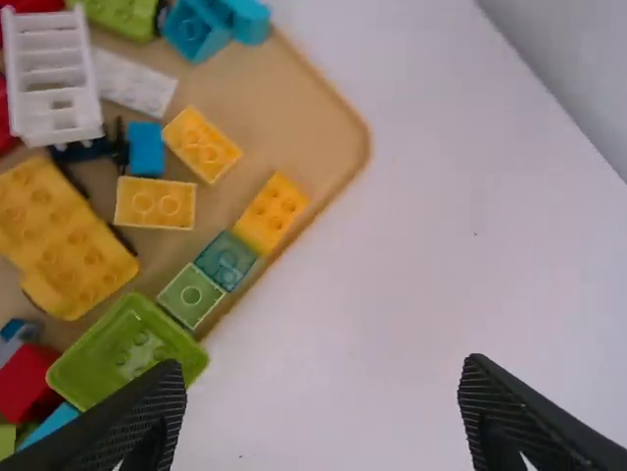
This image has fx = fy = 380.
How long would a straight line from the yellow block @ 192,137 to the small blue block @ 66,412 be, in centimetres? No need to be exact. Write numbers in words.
nineteen centimetres
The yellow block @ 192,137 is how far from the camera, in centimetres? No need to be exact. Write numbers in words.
twenty-seven centimetres
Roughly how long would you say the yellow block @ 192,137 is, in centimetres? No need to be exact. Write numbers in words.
five centimetres
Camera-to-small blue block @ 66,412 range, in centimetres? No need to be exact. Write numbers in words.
twenty-two centimetres
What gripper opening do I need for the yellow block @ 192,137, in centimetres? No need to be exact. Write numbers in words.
three centimetres
